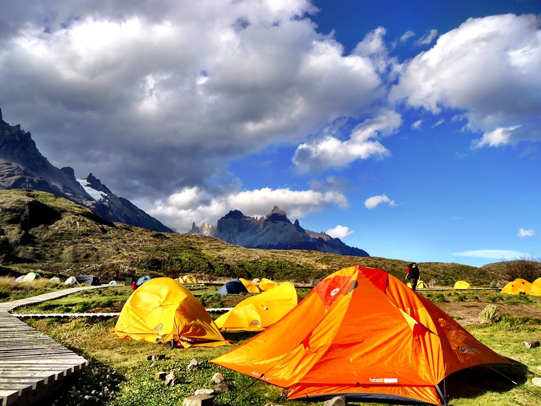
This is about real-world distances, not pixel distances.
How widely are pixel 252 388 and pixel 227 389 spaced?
53cm

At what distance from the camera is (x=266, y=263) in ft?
224

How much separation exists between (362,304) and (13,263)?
57030 mm

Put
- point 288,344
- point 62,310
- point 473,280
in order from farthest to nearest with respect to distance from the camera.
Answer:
point 473,280
point 62,310
point 288,344

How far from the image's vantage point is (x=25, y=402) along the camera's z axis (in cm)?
558

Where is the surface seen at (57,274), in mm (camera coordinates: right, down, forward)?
(-29388, 9837, 43500)

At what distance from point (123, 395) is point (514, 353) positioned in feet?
32.9

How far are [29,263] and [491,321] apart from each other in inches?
2310

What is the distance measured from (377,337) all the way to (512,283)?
1163 inches

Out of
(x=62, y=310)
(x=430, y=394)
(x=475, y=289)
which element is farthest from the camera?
(x=475, y=289)

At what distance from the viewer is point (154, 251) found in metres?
63.8

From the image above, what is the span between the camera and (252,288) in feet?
100.0

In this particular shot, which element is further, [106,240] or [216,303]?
[106,240]

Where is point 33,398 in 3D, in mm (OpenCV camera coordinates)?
(-4328, 3564, 5762)

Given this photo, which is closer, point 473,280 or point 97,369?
point 97,369

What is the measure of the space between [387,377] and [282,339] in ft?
8.22

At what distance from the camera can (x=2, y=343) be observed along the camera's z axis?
9008 mm

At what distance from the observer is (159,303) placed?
38.7 ft

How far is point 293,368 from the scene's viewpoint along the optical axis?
686cm

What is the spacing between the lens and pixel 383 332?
689cm

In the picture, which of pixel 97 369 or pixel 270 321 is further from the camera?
pixel 270 321

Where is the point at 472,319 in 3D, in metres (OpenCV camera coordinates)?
(9.30, 5.37, 14.57)

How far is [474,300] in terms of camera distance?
2178 centimetres
